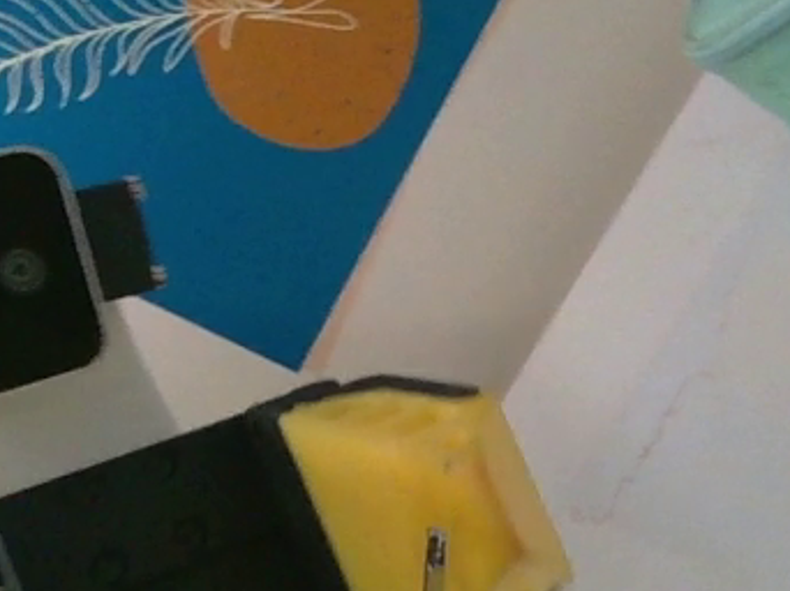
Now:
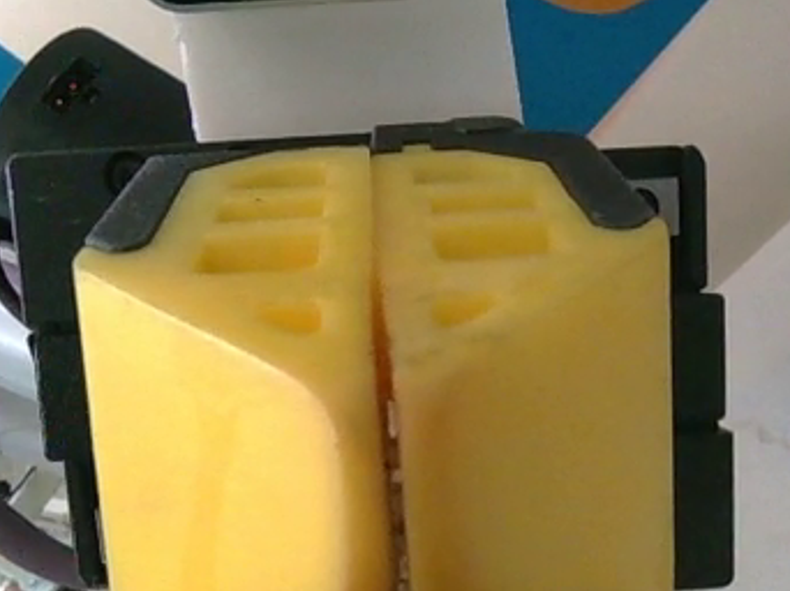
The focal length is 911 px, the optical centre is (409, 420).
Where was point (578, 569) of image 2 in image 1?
moved
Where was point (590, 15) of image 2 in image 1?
[329, 150]
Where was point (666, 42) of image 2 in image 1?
[408, 162]
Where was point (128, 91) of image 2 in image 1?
moved
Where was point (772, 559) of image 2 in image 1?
out of view
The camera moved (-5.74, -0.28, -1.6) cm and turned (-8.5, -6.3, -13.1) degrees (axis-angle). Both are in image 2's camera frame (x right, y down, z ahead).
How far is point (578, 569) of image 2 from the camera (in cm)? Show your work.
Match in image 1: it moved, so can't triangulate
Depth by eye: about 6.6 cm
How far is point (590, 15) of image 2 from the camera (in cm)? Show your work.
Match in image 1: (329, 150)
Lens distortion: small
Without the rotation = (329, 150) rotated by (8.5, 6.3, 13.1) degrees = (510, -4)
Parallax in x = 510 - 590 = -80 px
Pixels from centre = 510 - 409 = 101 px
Depth = (focal length * move right - pixels from centre * move ahead) / parallax = (911 * (-5.74) - 101 * (-1.6)) / (-80) = (-5229.14 - (-161.6)) / (-80) = -5067.54 / (-80) = 63.3 cm
